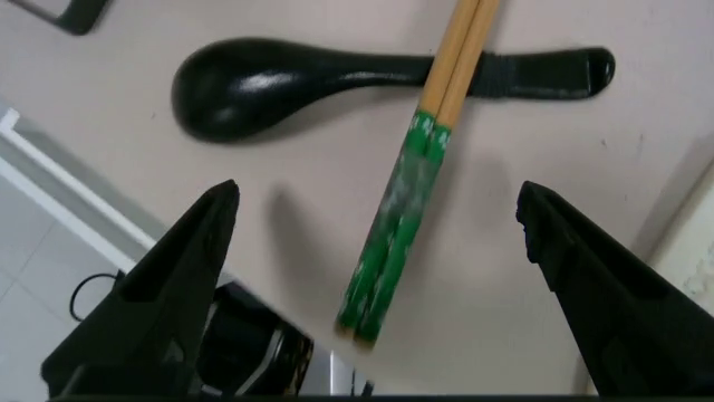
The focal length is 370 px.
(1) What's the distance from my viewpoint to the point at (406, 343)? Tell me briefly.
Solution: The camera sees the point at (406, 343) at a depth of 147 mm.
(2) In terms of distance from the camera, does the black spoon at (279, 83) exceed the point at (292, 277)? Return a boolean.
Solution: false
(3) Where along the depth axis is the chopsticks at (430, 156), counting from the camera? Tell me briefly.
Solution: Seen from the camera, the chopsticks at (430, 156) lies at a depth of 117 mm.
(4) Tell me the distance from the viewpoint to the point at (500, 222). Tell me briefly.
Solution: The estimated depth of the point at (500, 222) from the camera is 144 mm.
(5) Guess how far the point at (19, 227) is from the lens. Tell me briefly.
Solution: The point at (19, 227) lies at roughly 1019 mm from the camera.
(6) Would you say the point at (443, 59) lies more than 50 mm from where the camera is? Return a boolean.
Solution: true
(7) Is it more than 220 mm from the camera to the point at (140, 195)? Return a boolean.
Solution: false
